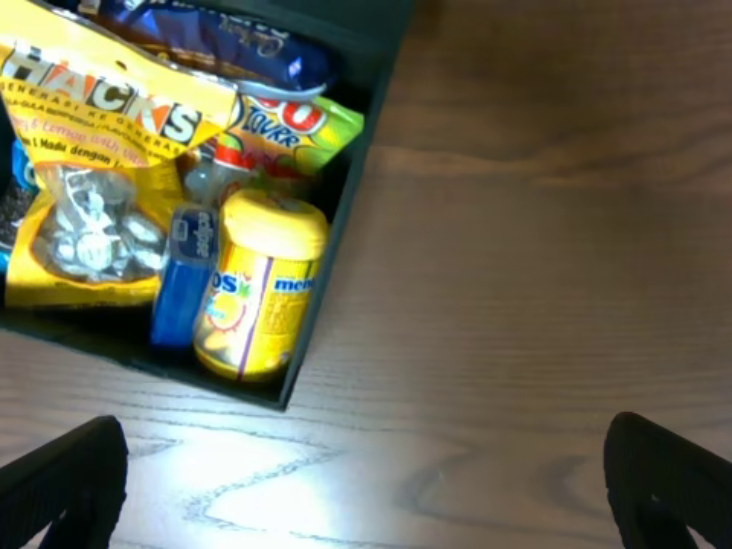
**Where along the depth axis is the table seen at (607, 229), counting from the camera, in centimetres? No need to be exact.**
33 centimeters

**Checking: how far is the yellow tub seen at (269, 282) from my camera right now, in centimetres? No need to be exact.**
24 centimeters

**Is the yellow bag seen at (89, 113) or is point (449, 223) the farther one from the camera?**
Point (449, 223)

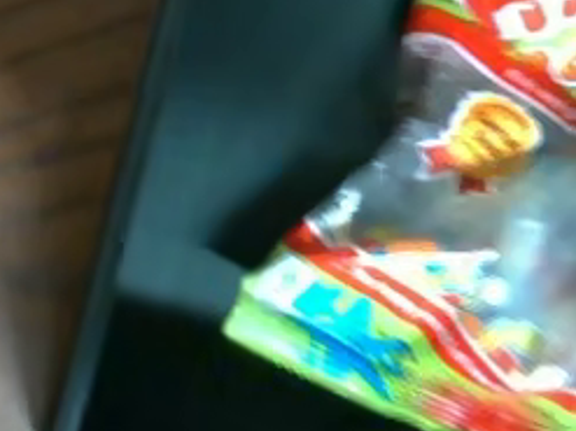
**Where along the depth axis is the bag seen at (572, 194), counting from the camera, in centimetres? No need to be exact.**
19 centimeters

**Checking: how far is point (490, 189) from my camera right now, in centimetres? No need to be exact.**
20 centimeters

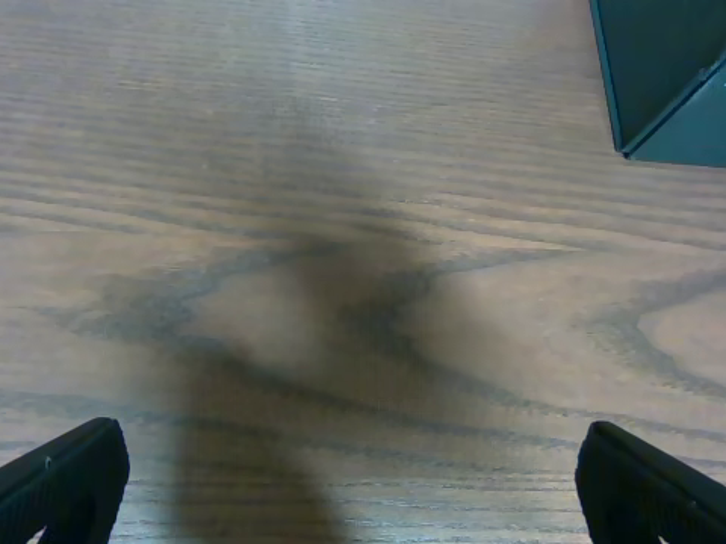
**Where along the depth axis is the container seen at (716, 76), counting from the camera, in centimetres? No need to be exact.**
20 centimeters

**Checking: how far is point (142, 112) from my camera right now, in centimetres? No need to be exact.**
23 centimeters

